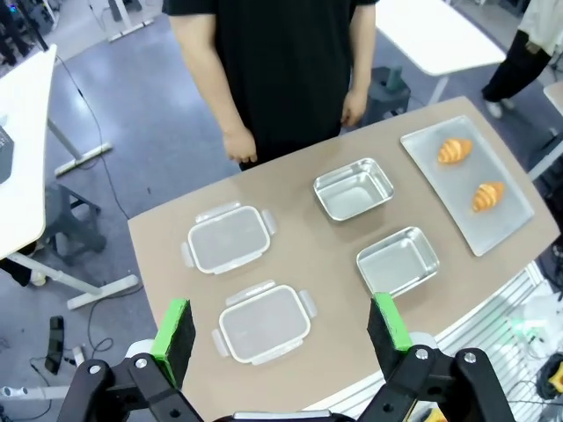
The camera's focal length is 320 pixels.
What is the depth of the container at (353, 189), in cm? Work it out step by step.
Real size ≈ 12.4 cm
Edges: (343, 167), (363, 211)
Size in pixels = √((363 − 343)² + (211 − 167)²) = 48 px
Depth = focal length × real size / size in pixels = 320 × 12.4 / 48 = 82.7 cm
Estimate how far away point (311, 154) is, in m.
0.865
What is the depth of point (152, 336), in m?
1.509
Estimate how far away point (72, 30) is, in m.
2.681
